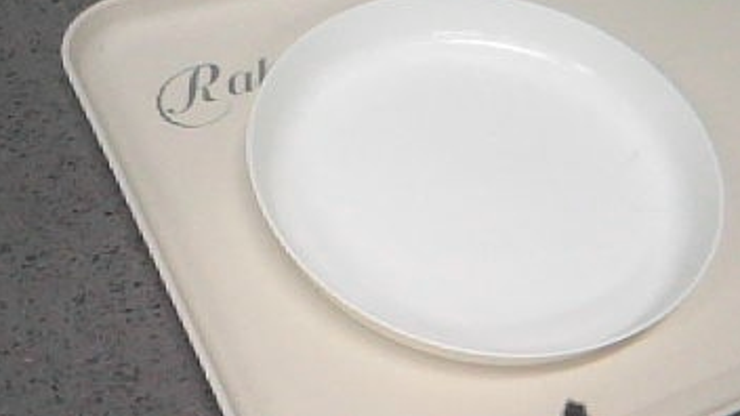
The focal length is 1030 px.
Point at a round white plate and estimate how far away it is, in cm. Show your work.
Location: (497, 185)
Edges: (252, 111), (715, 243)
Size in the image = sqrt((715 - 252)^2 + (243 - 111)^2) = 481 px
True size ≈ 18.0 cm
Distance = focal length * true size / size in the image = 1030 * 18.0 / 481 = 38.5 cm
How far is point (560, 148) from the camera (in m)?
0.42
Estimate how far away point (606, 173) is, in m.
0.41
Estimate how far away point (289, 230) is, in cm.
37.3
